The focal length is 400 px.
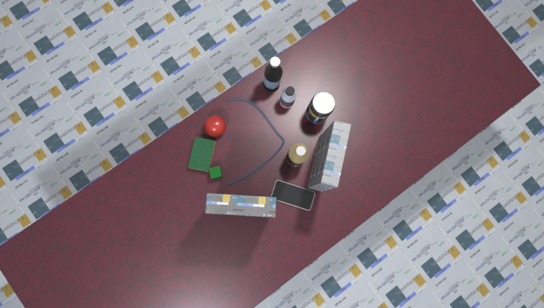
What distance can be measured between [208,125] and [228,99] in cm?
14.1

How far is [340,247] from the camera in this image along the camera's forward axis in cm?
202.2

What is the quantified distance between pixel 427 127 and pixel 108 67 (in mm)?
1582

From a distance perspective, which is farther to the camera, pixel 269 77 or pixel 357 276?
pixel 357 276

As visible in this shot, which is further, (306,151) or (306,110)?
(306,110)

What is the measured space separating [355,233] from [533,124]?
1143mm

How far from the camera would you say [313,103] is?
4.343 feet

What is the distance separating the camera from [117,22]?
6.961 feet

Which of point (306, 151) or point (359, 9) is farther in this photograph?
point (359, 9)

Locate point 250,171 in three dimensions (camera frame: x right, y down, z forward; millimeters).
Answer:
(-77, 61, 1432)

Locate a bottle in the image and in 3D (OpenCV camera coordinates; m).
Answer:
[297, 154], at (0.082, 0.003, 1.301)

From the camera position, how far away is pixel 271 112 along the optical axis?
146.5cm

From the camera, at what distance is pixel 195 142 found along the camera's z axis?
4.629 ft

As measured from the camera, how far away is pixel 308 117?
143.7 cm

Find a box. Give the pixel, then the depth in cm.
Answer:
(240, 205), 112.8 cm

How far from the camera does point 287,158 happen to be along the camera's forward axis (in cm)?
139.1

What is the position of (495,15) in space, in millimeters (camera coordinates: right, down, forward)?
(1246, -774, 2241)

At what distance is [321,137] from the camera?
1.37 metres

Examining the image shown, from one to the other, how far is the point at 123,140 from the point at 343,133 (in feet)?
4.24

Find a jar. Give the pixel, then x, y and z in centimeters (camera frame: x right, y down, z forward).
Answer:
[320, 108], at (15.9, -15.1, 132.3)
